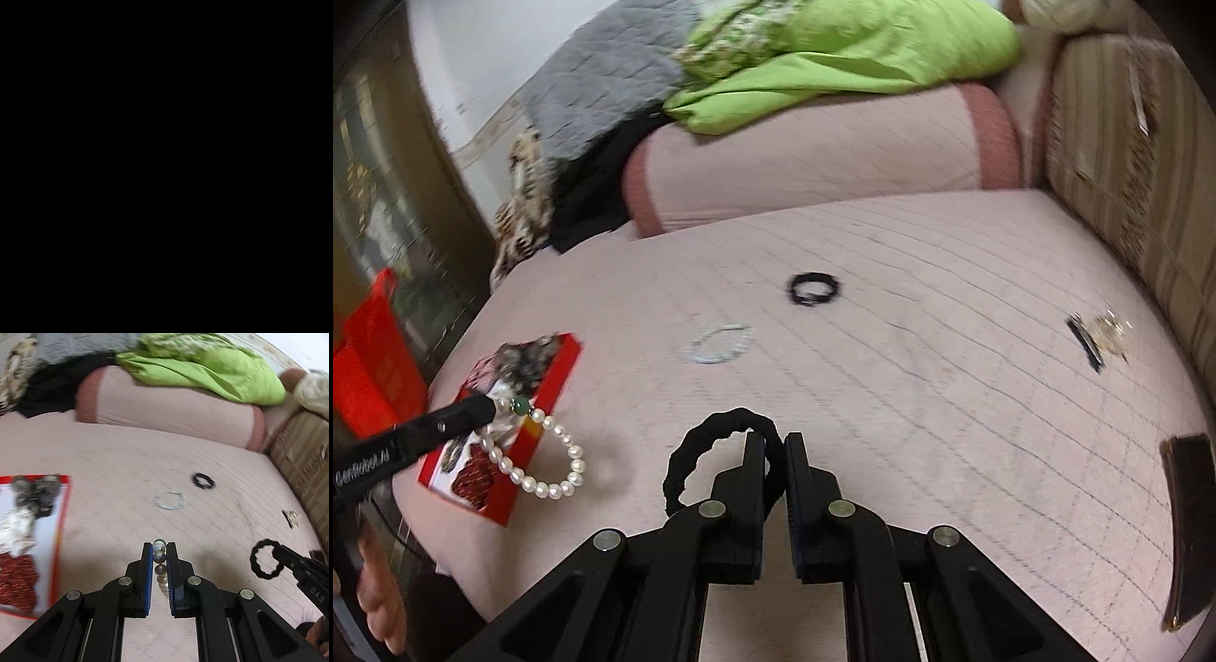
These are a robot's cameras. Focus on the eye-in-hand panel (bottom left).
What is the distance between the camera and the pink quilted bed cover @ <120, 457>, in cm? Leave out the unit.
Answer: 41.2
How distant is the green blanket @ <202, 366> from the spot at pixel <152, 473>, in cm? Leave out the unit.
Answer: 46.3
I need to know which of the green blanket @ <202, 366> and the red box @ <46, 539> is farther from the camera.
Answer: green blanket
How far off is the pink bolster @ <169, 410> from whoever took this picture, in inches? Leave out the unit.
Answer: 21.7
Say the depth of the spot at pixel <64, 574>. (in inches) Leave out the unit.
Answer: 7.9
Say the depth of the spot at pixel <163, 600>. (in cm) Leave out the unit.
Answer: 21.4
